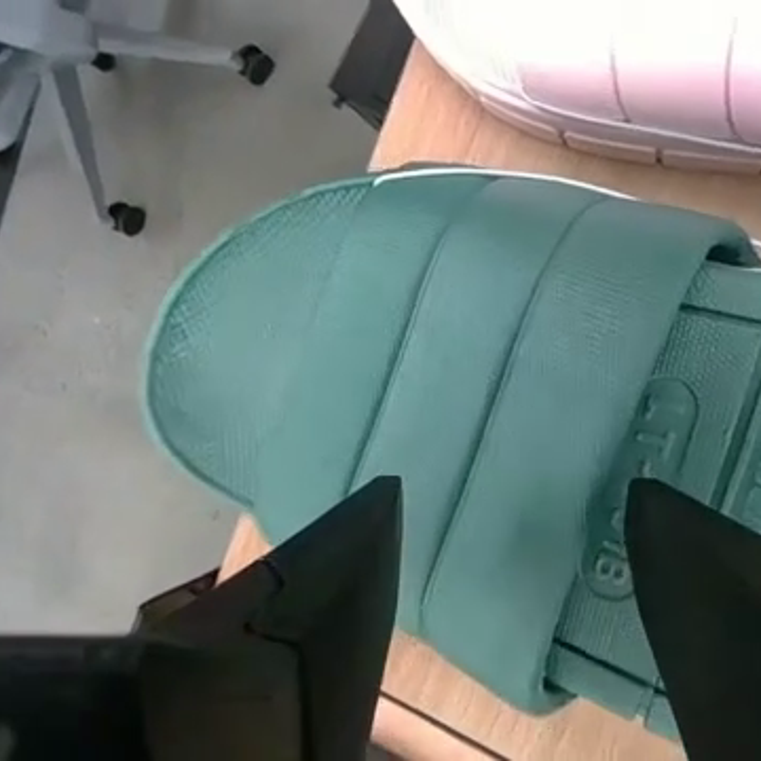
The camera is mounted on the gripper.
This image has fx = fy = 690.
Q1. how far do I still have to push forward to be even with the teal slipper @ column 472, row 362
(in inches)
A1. Close to 1.3 inches.

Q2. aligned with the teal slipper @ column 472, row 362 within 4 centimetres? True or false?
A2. true

